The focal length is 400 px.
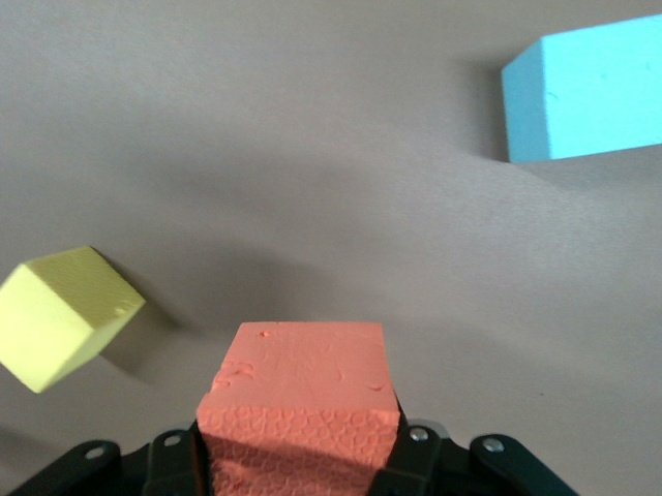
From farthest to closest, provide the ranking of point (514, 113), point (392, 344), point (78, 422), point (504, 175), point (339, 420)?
point (78, 422) → point (392, 344) → point (504, 175) → point (514, 113) → point (339, 420)

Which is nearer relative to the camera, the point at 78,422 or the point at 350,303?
the point at 350,303

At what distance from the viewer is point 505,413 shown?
0.29 m

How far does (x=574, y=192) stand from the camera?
0.26 metres

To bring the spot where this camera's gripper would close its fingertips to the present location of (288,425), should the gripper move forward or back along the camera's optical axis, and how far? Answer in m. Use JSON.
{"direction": "back", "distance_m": 0.049}

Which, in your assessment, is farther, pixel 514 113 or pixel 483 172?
pixel 483 172

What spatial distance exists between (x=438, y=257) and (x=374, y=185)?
0.07 m

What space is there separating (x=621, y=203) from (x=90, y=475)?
1.003 ft

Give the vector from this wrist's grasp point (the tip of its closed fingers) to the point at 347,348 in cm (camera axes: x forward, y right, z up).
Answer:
(-1.3, 1.6, 2.3)

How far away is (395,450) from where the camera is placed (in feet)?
0.35

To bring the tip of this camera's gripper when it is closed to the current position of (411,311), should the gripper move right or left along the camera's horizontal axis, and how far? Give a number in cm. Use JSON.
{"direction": "right", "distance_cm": 6.5}

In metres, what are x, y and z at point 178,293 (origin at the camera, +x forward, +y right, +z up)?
(0.293, -0.113, -0.033)

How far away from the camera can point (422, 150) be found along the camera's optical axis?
0.858ft

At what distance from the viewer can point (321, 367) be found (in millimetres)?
136

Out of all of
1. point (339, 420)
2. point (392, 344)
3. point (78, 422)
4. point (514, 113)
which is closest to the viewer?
point (339, 420)

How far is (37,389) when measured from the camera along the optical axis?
0.25 m

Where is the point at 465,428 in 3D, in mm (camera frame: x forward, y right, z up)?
(292, 97, -131)

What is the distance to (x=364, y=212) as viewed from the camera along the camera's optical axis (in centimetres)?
27.1

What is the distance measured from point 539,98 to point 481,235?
0.310ft

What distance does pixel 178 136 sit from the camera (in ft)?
0.89

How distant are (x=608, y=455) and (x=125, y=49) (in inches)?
17.36

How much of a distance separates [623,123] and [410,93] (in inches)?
4.64

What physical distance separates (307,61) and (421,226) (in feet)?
0.43

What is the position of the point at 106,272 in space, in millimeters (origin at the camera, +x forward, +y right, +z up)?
(285, -163, -16)

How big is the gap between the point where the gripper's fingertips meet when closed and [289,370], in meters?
0.04

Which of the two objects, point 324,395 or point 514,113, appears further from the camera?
point 514,113

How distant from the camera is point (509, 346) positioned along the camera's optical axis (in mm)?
279
